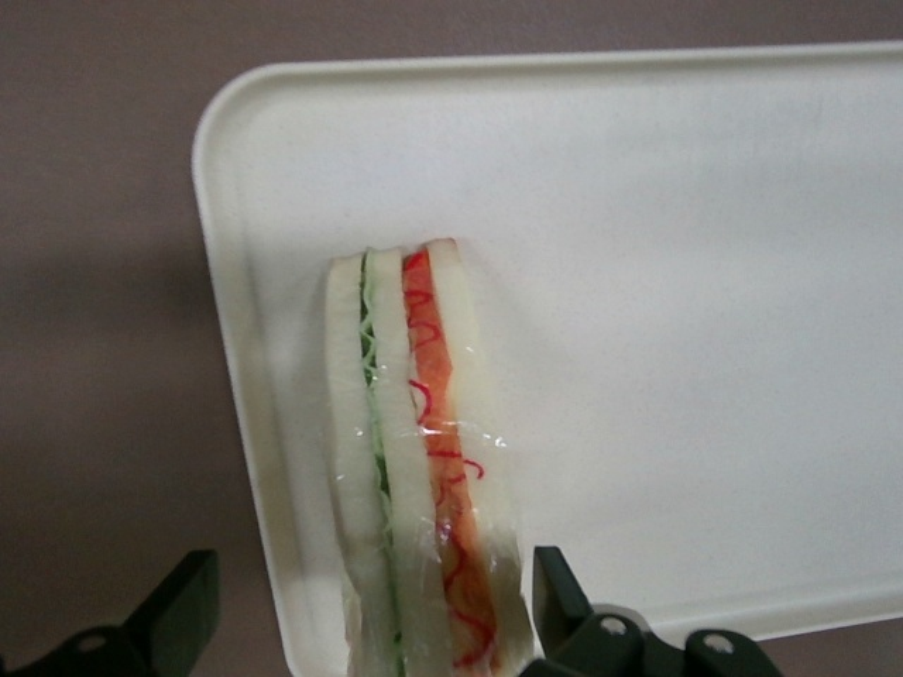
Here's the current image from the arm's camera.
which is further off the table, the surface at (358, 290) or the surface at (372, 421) It's the surface at (372, 421).
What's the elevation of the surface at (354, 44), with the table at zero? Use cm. Its height is 0.0 centimetres.
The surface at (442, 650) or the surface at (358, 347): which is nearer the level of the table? The surface at (358, 347) is lower.
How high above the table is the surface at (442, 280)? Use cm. Its height is 4.5 centimetres.
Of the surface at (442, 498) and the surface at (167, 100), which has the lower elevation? The surface at (167, 100) is lower.
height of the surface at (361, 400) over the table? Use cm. Its height is 7.4 centimetres.
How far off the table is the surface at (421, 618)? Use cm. Its height is 10.1 centimetres.
